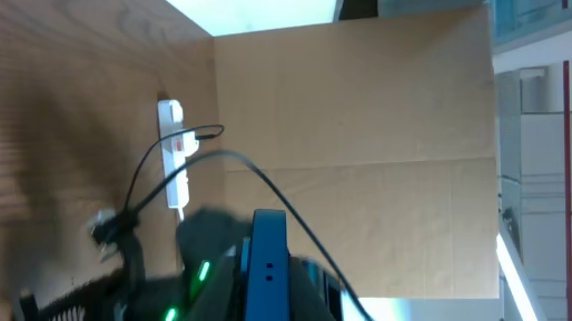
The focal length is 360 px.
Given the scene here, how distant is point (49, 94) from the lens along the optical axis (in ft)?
1.247

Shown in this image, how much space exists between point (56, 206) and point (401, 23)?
944mm

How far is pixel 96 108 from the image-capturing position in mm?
467

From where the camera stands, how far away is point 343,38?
1.026 metres

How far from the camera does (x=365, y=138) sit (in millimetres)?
1047

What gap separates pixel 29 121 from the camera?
0.350 m

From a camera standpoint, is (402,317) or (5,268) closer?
(5,268)

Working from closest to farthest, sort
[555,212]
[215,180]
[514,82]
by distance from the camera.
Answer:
1. [215,180]
2. [555,212]
3. [514,82]

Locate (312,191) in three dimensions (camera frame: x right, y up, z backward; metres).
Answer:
(0.076, -0.091, -1.079)

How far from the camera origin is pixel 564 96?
9.388 ft

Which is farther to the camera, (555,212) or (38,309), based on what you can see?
(555,212)

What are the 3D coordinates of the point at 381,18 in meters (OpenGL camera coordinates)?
(0.264, 0.397, -1.007)

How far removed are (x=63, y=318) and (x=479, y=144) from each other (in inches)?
40.18

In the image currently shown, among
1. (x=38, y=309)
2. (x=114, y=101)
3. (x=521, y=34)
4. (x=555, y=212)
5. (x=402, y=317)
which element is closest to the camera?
(x=38, y=309)

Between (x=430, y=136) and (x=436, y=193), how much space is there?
16.4cm

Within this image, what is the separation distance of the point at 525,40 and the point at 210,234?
2.926m

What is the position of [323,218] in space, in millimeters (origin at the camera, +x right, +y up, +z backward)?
(108, -170, -1082)

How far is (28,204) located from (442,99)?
97.8 cm

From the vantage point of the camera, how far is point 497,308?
3480mm

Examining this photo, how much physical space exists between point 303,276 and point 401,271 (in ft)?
3.563

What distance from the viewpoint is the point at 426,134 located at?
102.5 cm

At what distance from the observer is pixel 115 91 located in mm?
517

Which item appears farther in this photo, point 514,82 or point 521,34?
point 514,82
